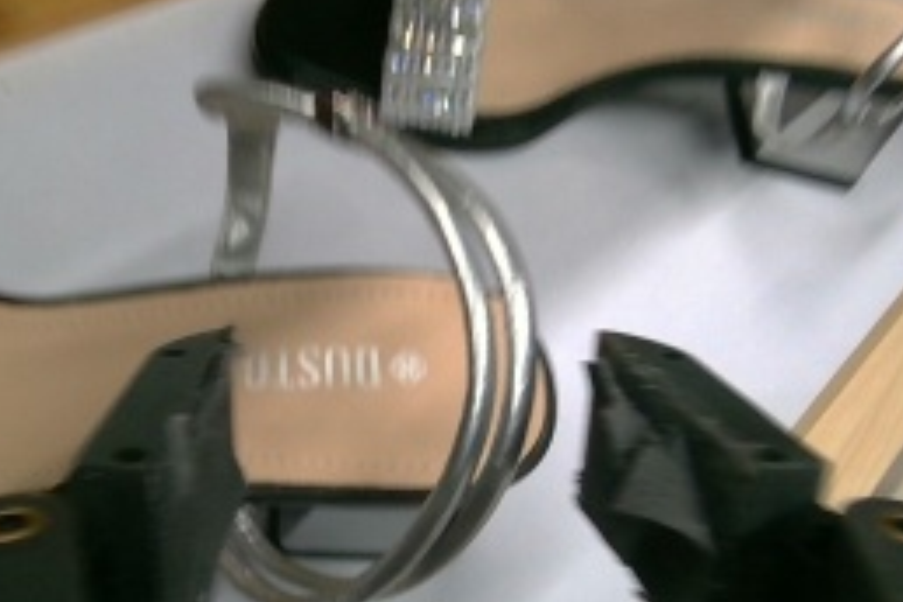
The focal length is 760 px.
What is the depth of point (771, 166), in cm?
29.0
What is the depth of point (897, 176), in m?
0.309
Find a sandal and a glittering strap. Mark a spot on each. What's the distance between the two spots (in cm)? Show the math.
Sandal: pixel (481, 71), depth ≈ 25.8 cm
Glittering strap: pixel (439, 12), depth ≈ 23.5 cm
Gap across the image ≈ 2.0 cm
Depth gap = 25.8 − 23.5 = 2.3 cm
Total distance = √(gap across the image² + depth gap²) = √(2.0² + 2.3²) = 3.0 cm
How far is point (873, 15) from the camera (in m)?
0.261
